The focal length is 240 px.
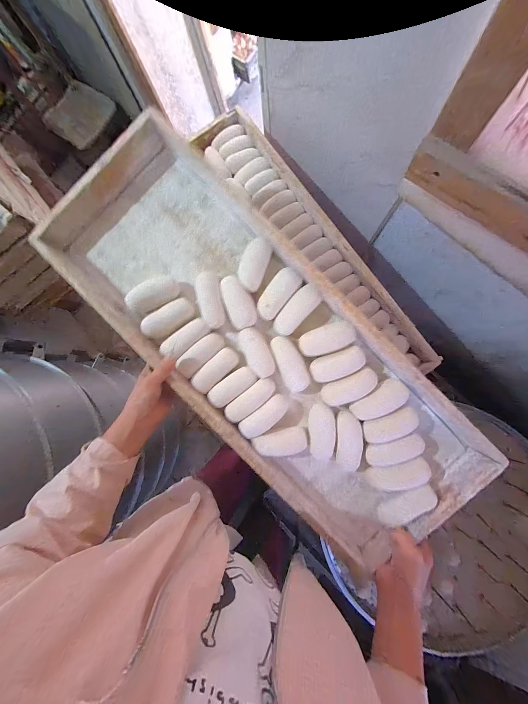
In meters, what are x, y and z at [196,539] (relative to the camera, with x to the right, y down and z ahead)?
(-0.071, 0.200, 0.253)

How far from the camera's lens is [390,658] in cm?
32.1

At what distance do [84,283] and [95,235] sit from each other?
113 mm

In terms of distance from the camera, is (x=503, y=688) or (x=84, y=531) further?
(x=503, y=688)

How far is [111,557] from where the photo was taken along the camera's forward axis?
0.609 feet

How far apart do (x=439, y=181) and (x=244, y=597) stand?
59.3cm

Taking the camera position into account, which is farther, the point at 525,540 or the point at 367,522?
the point at 525,540

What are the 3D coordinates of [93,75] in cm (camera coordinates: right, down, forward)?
(-73.8, -119.6, 103.1)

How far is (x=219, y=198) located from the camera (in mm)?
423

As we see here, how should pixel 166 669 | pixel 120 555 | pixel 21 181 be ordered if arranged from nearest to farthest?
1. pixel 166 669
2. pixel 120 555
3. pixel 21 181

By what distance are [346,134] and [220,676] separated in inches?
31.38

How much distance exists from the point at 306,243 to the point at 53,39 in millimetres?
1546

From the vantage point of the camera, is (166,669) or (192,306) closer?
(166,669)

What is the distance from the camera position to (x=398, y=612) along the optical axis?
344mm

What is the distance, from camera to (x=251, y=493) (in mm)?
738

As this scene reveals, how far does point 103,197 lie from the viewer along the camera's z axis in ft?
1.375

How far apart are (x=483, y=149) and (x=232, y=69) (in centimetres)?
155.2

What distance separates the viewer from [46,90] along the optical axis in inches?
44.06

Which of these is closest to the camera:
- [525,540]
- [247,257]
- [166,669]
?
[166,669]

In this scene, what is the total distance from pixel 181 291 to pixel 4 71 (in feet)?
5.109

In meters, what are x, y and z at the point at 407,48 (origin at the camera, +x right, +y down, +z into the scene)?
(0.221, -0.464, 0.365)

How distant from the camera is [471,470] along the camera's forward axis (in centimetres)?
38.8

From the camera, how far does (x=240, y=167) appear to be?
2.062 ft
